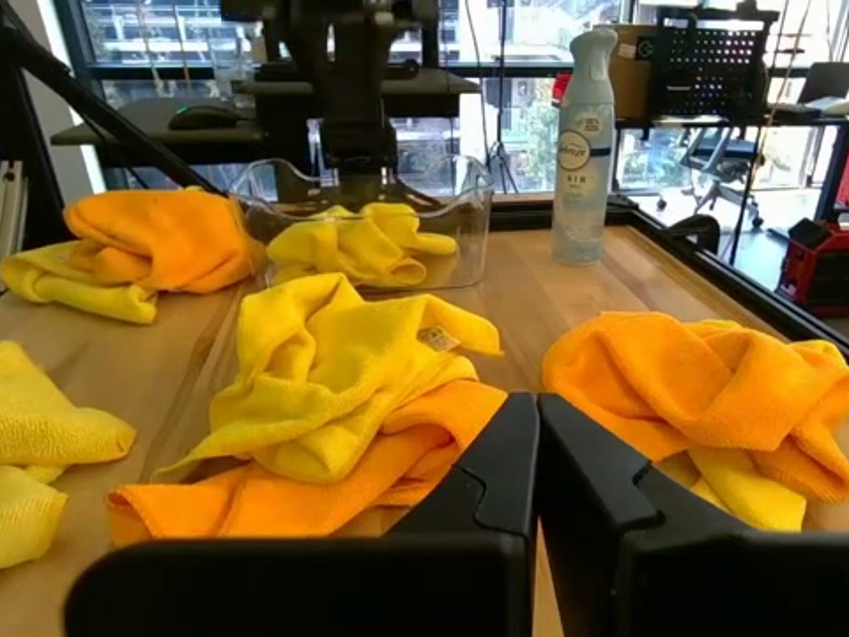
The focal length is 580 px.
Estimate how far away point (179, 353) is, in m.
0.473
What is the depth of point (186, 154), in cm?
106.5
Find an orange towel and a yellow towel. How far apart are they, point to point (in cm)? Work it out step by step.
Orange towel: pixel (163, 237), depth ≈ 55.2 cm
Yellow towel: pixel (367, 246), depth ≈ 54.6 cm
Difference in the image plane ≈ 20.0 cm
Depth difference = 55.2 - 54.6 = 0.6 cm
Straight-line distance = sqrt(difference in the image plane^2 + depth difference^2) = sqrt(20.0^2 + 0.6^2) = 20.0 cm
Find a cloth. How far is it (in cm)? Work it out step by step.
Position in the image: (706, 390)
Opposite edges: (543, 381), (837, 444)
Span in the image = sqrt((837 - 543)^2 + (444 - 381)^2) = 301 px
Real span ≈ 17.4 cm
Depth = focal length * real span / span in the image = 580 * 17.4 / 301 = 33.5 cm
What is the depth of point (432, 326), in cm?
38.9
